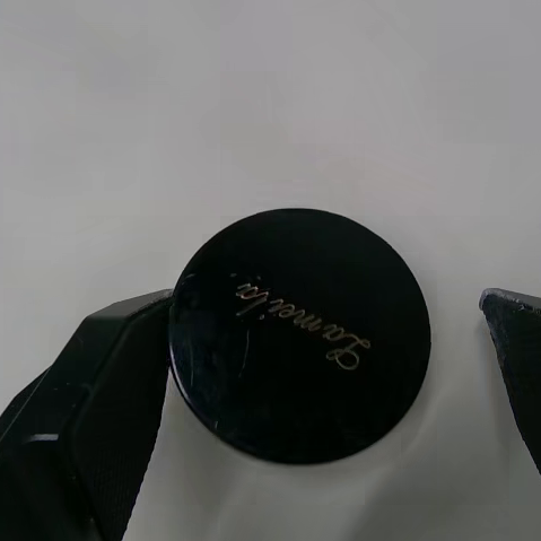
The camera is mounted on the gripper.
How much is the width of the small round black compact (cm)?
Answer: Around 5.0 cm.
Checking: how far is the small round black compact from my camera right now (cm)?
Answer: Around 8.5 cm.
